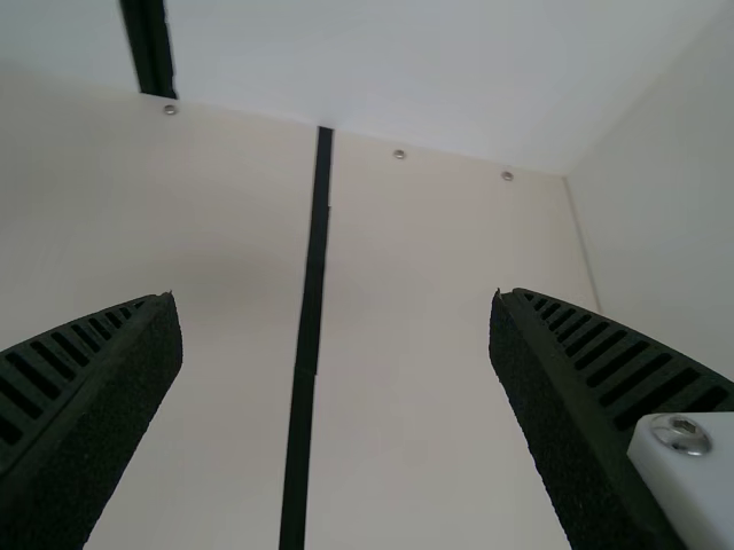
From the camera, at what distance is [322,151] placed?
503 millimetres

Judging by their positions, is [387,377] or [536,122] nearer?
[387,377]

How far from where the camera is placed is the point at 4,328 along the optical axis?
33.7cm

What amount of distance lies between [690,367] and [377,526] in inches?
12.31

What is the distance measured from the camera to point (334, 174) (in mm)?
491

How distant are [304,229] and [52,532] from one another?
39.1 centimetres

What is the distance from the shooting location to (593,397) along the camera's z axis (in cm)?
7.5

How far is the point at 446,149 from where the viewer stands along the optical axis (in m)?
0.551

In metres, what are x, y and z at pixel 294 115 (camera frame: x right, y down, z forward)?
(-0.083, -0.180, 0.509)

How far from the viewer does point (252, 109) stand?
503 millimetres

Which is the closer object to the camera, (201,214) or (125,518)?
(125,518)

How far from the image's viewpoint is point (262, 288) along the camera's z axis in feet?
1.327

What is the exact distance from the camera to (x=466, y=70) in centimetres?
46.0

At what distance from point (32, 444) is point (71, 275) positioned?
0.361 metres

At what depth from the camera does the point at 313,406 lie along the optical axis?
0.365 m

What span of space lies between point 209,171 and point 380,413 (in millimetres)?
288

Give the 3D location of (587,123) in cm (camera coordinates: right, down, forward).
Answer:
(25.3, -17.4, 51.5)

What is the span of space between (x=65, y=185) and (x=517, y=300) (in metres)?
0.441

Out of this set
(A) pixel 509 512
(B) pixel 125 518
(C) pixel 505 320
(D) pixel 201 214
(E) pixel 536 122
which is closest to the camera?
(C) pixel 505 320

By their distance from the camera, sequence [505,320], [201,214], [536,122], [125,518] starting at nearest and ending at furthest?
[505,320], [125,518], [201,214], [536,122]

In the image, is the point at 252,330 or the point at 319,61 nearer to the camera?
the point at 252,330

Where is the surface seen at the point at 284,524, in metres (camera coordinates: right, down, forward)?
(-0.059, 0.179, 0.320)

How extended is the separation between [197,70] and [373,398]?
1.220ft
